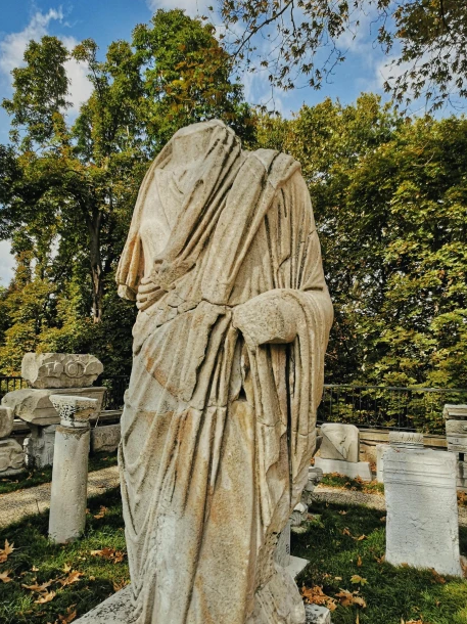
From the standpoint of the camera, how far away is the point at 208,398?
1392 mm

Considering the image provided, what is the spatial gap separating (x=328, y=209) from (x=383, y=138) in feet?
11.5

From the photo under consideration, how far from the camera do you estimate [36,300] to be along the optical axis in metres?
13.3

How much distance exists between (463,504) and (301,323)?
6669mm

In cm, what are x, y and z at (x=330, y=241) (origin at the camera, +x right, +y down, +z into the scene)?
(280, -201, 1195)

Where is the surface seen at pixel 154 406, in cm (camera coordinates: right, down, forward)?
(-29, 35, 145)

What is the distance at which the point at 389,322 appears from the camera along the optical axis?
1016 centimetres

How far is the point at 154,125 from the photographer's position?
11921mm

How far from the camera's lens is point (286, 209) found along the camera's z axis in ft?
5.39

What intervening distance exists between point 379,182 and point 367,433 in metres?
6.34

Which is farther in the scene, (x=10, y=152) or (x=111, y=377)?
(x=10, y=152)

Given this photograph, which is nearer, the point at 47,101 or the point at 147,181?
the point at 147,181

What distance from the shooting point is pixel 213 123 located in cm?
177

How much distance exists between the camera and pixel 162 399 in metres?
1.43

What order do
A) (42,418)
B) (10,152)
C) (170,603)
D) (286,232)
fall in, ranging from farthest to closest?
(10,152), (42,418), (286,232), (170,603)

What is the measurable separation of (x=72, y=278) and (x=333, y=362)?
10698 millimetres

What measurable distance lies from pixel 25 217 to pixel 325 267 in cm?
1080

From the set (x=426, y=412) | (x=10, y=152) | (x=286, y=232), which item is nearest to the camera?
(x=286, y=232)

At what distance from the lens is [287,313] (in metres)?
1.38

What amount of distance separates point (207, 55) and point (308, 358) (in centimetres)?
571

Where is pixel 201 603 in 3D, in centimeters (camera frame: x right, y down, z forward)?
(-10, 96, 127)

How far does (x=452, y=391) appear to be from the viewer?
821 centimetres

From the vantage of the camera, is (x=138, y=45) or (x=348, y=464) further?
(x=138, y=45)
